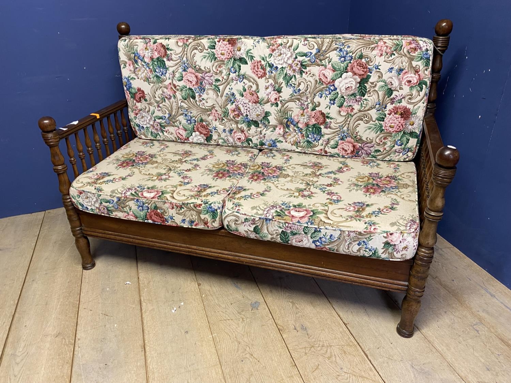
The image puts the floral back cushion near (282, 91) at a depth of 6.8 ft.
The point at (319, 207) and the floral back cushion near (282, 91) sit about 1.8 ft from each other.
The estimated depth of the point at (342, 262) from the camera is 5.8 ft.
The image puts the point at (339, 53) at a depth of 6.5 ft.
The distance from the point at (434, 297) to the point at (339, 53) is 3.2 ft.
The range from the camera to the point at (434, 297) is 6.4 ft.
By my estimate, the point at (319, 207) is 5.8 ft from the camera.
